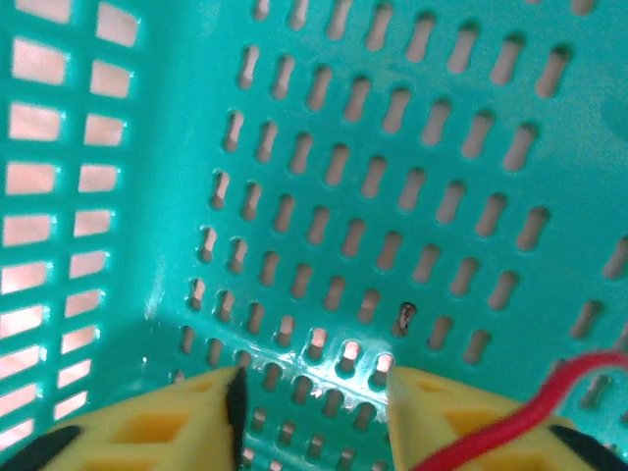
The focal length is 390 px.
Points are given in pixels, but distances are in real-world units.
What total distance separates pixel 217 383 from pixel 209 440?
0.015m

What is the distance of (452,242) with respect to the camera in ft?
0.287

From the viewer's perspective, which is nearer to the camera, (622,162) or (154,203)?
(622,162)

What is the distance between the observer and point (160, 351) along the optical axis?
0.113 m

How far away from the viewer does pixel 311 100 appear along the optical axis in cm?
8.9

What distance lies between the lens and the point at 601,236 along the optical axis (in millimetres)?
80

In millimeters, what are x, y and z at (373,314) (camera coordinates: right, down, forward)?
(15, 19, 96)

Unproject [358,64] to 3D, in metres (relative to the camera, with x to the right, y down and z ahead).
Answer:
(0.010, -0.038, 0.084)

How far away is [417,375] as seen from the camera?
83 millimetres

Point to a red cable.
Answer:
(530,413)

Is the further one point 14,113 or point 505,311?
point 14,113

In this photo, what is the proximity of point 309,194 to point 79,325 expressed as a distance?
0.066 m

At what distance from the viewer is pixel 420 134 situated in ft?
0.277

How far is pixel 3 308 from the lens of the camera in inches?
3.05

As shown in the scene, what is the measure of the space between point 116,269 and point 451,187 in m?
0.085

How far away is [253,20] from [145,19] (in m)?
0.023

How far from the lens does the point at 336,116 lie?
8.7 cm

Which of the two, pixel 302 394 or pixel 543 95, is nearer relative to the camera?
pixel 543 95
